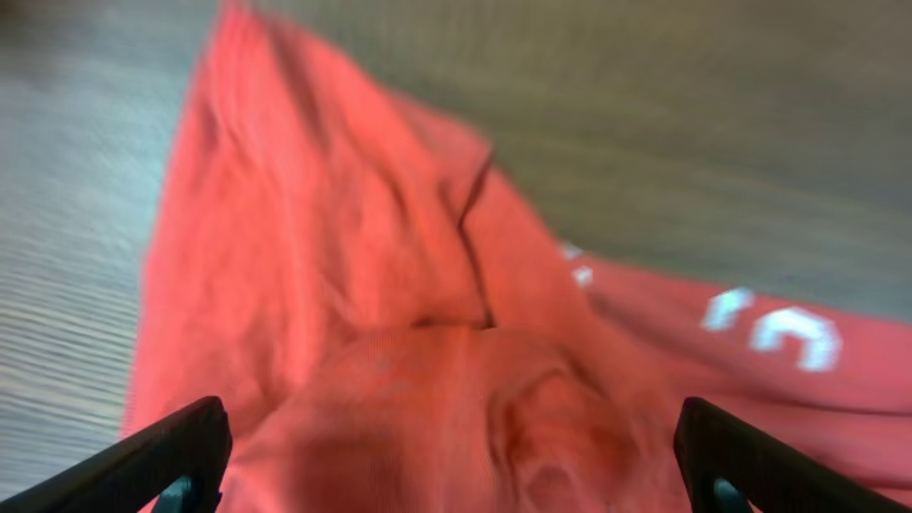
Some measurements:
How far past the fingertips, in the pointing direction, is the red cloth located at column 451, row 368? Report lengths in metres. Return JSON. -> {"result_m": 0.067}
